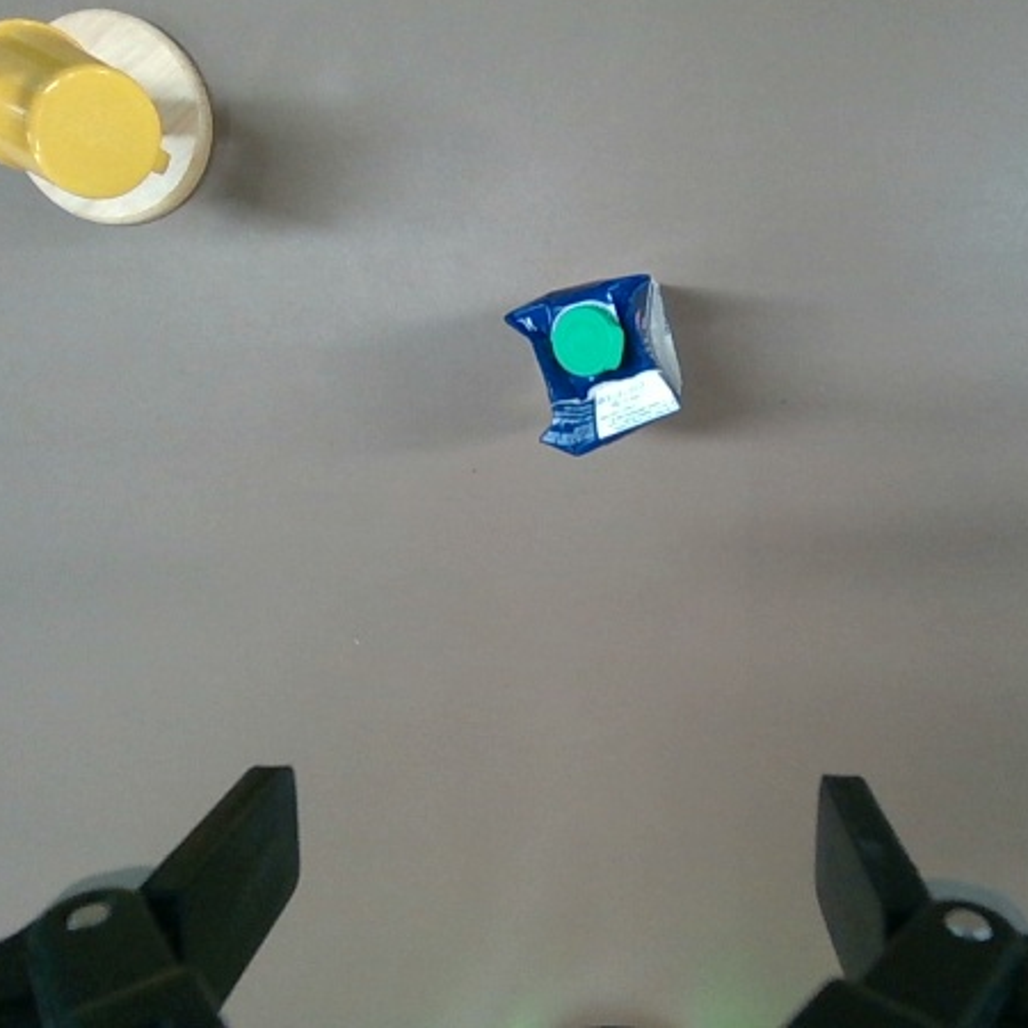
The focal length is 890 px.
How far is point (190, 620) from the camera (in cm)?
64.3
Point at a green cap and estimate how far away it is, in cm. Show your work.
Location: (590, 336)
Endpoints: (551, 340), (624, 340)
Size in the image = 624 - 551 = 73 px
Actual size ≈ 3.2 cm
Depth = focal length * actual size / size in the image = 890 * 3.2 / 73 = 39.0 cm
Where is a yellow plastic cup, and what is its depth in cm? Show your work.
Location: (46, 108)
Endpoints: (22, 169), (96, 59)
Size in the image = sqrt((96 - 22)^2 + (169 - 59)^2) = 133 px
Actual size ≈ 6.8 cm
Depth = focal length * actual size / size in the image = 890 * 6.8 / 133 = 45.5 cm
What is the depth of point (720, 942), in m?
0.68
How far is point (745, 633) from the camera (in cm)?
62.7
